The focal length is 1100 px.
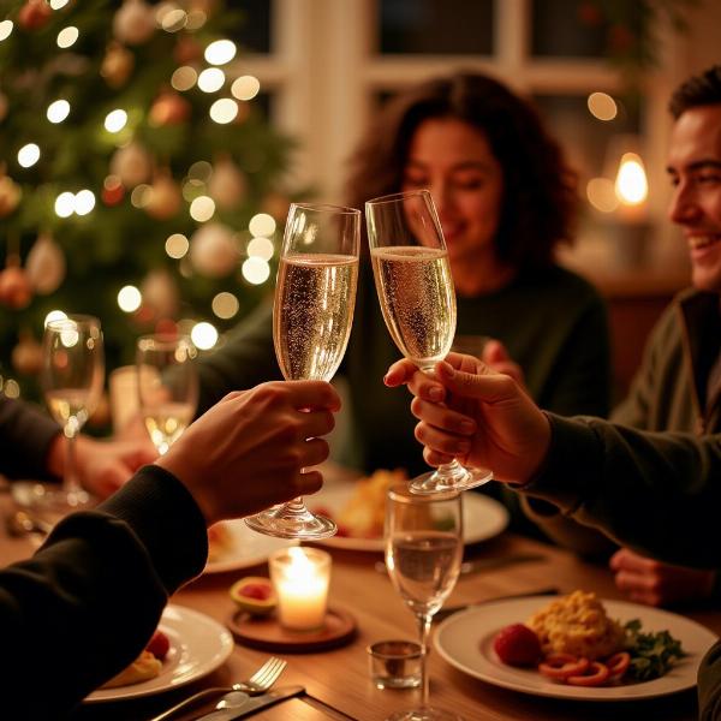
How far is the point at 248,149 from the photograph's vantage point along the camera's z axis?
3.22 metres

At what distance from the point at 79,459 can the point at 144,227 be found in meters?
1.28

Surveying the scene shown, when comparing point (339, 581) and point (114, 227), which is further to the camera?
point (114, 227)

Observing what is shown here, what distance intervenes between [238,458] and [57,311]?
216cm

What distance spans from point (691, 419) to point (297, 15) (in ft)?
8.47

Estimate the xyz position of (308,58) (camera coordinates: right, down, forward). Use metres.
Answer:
(-0.19, -1.09, 3.96)

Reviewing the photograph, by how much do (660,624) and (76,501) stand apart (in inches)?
38.5

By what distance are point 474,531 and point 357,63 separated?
103 inches

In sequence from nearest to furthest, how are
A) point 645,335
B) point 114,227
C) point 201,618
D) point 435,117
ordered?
point 201,618
point 435,117
point 114,227
point 645,335

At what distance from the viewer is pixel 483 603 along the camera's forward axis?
143 cm

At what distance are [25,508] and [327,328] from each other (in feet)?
3.40

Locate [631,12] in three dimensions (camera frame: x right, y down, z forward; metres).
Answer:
(0.87, -1.12, 3.55)

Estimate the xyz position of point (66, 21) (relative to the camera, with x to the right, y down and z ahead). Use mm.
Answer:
(-710, -821, 2662)

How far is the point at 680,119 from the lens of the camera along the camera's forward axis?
171cm

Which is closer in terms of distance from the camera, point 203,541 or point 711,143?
point 203,541

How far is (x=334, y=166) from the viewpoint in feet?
13.2

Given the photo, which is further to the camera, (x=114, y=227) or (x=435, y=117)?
(x=114, y=227)

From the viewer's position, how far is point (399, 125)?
2.39m

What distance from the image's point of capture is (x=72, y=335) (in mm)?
1672

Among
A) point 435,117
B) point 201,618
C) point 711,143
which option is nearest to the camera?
point 201,618

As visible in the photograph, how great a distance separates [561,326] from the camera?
2.40 metres

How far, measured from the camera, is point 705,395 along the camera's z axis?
1.78 metres

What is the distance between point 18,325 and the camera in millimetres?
3004
